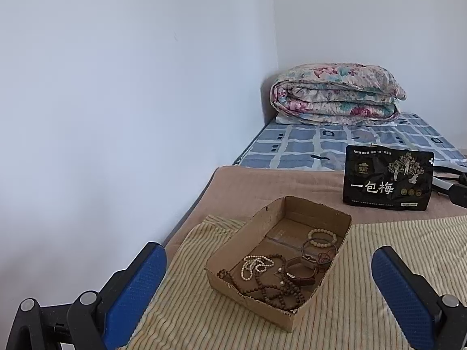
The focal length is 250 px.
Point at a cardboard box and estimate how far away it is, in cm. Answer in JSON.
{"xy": [278, 229], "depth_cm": 52.8}
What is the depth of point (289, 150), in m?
1.01
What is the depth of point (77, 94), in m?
0.28
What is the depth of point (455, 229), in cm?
46.0
